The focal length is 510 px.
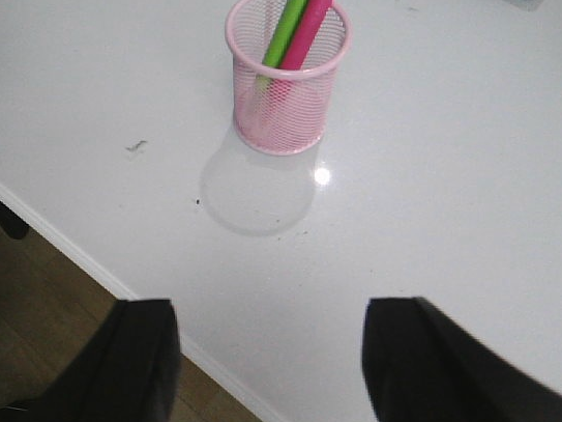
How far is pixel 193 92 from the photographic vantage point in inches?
17.74

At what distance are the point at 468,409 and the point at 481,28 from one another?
50.2cm

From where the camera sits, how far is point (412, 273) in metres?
0.383

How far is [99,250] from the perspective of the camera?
14.77 inches

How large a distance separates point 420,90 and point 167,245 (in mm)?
265

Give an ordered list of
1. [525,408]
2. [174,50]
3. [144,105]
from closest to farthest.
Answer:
1. [525,408]
2. [144,105]
3. [174,50]

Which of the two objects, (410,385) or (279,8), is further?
(279,8)

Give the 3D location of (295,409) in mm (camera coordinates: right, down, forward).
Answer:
(9, 127, 334)

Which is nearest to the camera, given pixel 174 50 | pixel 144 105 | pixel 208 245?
pixel 208 245

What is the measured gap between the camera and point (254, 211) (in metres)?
0.399

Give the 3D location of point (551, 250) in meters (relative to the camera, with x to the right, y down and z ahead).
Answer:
(0.204, 0.029, 0.399)

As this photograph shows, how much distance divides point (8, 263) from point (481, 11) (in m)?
1.121

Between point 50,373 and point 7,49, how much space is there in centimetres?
82.7

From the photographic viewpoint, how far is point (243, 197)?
40.4 centimetres

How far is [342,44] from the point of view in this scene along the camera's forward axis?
0.357 m

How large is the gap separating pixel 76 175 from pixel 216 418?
0.774 metres

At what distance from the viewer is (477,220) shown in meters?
0.407

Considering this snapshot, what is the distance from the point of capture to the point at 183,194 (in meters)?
0.402

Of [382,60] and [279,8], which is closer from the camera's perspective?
[279,8]

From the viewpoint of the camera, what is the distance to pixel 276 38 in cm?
38.0

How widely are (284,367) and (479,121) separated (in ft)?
0.893

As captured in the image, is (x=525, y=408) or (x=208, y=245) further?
(x=208, y=245)

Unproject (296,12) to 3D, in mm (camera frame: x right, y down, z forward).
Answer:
(11, -143, 369)
